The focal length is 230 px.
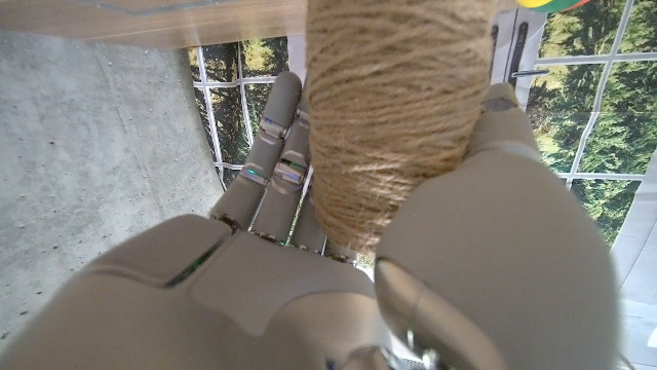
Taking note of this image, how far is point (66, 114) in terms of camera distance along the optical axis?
39.8cm

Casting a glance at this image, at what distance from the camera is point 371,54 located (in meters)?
0.062

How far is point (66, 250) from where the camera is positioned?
0.406 meters

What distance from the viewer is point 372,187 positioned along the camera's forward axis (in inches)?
2.87

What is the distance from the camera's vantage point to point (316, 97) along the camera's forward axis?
0.076 meters

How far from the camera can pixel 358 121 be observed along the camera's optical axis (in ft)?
0.226

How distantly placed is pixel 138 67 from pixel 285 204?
63.1 centimetres

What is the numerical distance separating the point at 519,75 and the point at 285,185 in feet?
1.755

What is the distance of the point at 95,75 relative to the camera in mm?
435

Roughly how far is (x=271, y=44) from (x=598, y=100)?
2.131 feet

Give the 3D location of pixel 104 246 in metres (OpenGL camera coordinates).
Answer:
(-0.461, -0.099, -0.461)

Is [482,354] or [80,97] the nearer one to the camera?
[482,354]

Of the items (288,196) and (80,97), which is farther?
(80,97)

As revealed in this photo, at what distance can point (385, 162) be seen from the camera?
6.9cm

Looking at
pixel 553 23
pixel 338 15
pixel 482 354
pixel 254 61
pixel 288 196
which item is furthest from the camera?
pixel 254 61

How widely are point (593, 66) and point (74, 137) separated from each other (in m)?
0.934

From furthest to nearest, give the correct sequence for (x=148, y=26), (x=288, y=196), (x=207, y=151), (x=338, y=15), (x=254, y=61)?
(x=207, y=151) → (x=254, y=61) → (x=148, y=26) → (x=288, y=196) → (x=338, y=15)

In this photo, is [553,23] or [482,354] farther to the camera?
[553,23]

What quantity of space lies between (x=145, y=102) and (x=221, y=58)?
0.197 m

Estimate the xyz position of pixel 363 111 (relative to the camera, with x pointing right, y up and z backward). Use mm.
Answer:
(9, 22, -67)

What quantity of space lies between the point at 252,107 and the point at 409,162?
58.1cm

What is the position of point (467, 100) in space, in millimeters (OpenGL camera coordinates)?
(38, 24, -65)

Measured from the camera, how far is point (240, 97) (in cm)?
56.8
